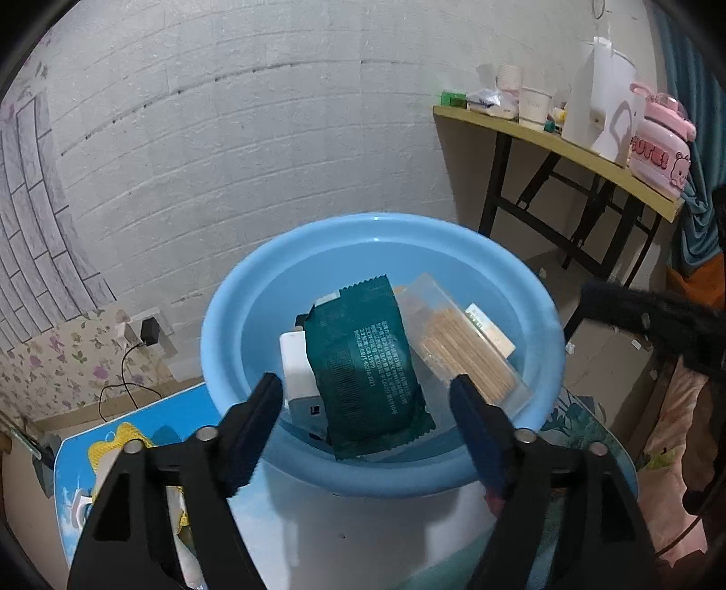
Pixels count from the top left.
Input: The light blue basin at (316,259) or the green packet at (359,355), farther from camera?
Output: The light blue basin.
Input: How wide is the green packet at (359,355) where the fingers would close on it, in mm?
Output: 47 mm.
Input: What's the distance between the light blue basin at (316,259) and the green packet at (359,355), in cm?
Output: 16.1 cm.
